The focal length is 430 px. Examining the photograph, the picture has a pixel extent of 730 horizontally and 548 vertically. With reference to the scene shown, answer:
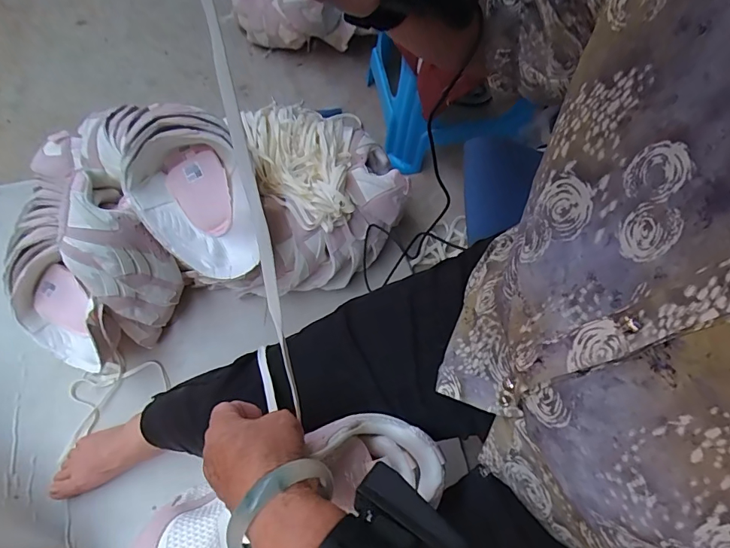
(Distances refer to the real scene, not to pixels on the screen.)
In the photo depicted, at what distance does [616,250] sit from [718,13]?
0.353 ft

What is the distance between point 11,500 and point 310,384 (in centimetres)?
59.8

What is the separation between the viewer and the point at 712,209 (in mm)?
187

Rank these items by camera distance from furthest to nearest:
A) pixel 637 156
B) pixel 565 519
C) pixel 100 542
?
pixel 100 542
pixel 565 519
pixel 637 156

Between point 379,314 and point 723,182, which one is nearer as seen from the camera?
point 723,182

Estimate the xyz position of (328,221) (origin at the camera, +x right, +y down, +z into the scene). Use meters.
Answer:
(-0.058, -0.083, 0.685)

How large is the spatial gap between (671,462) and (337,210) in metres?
0.53

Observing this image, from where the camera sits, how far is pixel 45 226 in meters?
0.68

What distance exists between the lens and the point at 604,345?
21.3 cm

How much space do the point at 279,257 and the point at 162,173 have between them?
0.711 feet

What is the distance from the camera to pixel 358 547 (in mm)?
213

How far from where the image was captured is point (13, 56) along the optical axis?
1.04 m

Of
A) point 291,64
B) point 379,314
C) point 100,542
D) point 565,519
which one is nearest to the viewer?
point 565,519

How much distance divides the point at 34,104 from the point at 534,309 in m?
1.28

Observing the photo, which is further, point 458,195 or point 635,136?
point 458,195

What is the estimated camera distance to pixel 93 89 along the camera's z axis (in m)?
1.08

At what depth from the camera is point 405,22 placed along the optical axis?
11.70 inches

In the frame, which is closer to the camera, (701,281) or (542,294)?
(701,281)

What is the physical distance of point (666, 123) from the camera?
20.3 centimetres

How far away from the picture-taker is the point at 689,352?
18.3 cm

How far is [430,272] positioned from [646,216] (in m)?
0.23

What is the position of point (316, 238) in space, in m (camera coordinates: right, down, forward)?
(-0.080, -0.057, 0.705)

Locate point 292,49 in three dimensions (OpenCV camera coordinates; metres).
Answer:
(-0.182, -0.559, 1.078)
